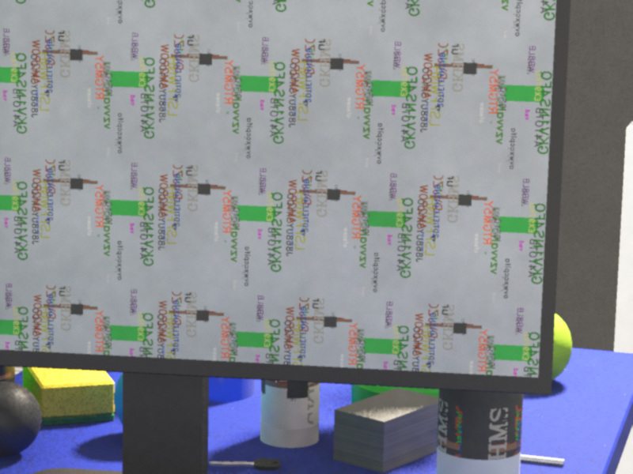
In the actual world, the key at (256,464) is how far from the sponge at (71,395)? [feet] 0.6 feet.
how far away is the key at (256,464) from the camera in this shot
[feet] 4.6 feet.
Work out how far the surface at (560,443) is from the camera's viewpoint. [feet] 4.8 feet.
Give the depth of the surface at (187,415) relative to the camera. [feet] 4.1 feet.
